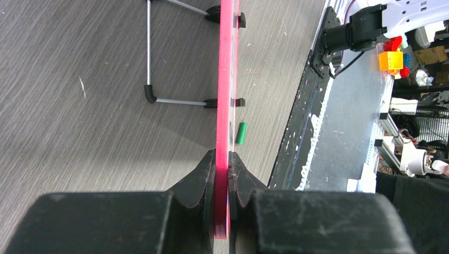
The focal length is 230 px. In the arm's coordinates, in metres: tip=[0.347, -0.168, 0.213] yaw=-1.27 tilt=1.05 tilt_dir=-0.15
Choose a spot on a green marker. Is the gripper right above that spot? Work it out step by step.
Green marker: at (242, 129)
Spot straight below the gripper: (133, 144)
Error right in the picture: about 0.193 m
Error up in the picture: about 0.023 m
Picture right, in the arm's axes = (cos(yaw), sin(yaw)) = (cos(-1.27), sin(-1.27)) = (0.296, -0.955)
Picture up, in the arm's axes = (-sin(yaw), cos(yaw)) = (0.955, 0.296)
Move = error right * picture right + error up * picture up = 0.193 * (0.296, -0.955) + 0.023 * (0.955, 0.296) = (0.079, -0.178) m
New position = tip + move = (0.347, -0.168) + (0.079, -0.178) = (0.426, -0.346) m
Distance to move = sqrt(0.079^2 + (-0.178)^2) = 0.195 m
Lined up (within 0.02 m)? 0.195 >= 0.02, so no
